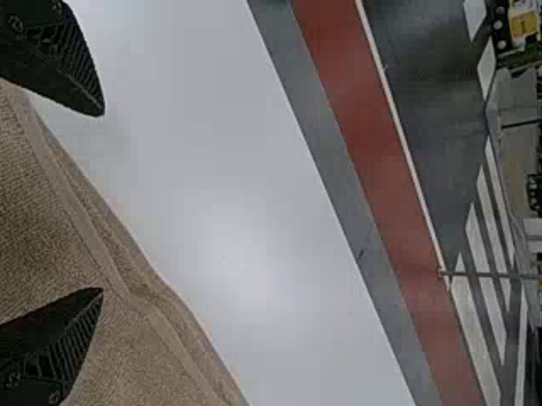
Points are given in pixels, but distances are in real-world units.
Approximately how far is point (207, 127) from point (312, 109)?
175.4 centimetres

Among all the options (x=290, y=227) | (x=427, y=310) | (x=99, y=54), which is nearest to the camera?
(x=99, y=54)

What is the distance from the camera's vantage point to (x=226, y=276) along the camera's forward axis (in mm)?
301

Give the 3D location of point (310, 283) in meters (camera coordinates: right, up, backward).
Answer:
(0.041, -0.085, -0.391)

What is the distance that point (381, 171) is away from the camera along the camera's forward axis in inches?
102.57

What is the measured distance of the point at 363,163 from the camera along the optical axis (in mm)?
2395

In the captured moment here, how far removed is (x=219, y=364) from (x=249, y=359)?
0.041m

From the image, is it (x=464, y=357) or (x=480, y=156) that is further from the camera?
(x=480, y=156)

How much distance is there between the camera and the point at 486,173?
5.453m

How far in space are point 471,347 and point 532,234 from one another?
12.690ft

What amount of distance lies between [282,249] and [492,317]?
534.9 cm

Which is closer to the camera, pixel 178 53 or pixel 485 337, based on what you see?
pixel 178 53

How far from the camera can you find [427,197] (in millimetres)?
3307

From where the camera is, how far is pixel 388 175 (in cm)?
268.7

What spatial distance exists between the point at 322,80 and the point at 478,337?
3.572m

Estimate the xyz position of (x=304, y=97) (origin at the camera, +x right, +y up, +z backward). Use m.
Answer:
(0.168, 0.552, -1.924)

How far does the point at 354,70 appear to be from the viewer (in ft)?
7.978

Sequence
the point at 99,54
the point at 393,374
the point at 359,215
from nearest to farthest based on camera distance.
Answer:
the point at 99,54 < the point at 393,374 < the point at 359,215

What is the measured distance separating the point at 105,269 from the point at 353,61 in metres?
2.493

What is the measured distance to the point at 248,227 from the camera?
0.325m

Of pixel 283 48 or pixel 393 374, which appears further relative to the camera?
pixel 283 48

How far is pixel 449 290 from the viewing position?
139.35 inches

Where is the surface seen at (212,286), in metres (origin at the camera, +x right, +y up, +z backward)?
(-0.047, -0.067, -0.290)
